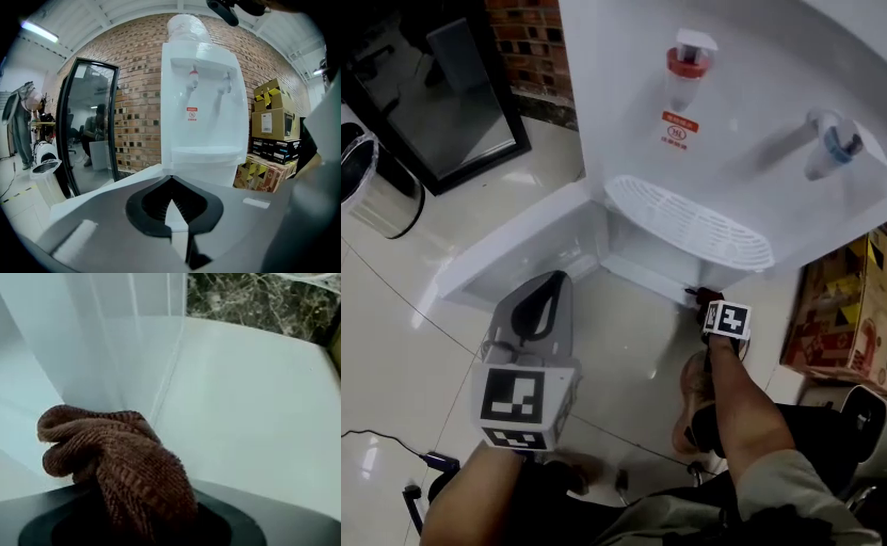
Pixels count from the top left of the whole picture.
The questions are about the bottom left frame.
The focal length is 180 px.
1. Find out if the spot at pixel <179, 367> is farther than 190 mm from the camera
yep
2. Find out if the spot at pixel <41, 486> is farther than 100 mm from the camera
yep
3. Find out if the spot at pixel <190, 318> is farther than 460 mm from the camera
nope
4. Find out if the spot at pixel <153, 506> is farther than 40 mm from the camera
yep
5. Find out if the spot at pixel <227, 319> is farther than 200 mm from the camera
yep
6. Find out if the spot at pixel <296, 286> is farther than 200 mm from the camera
yep
